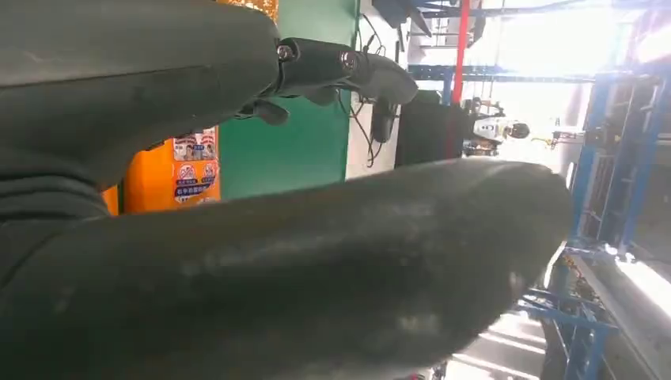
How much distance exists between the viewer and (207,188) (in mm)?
297

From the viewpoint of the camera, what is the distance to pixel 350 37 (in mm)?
754

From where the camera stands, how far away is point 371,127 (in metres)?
1.012

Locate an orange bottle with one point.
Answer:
[170, 169]
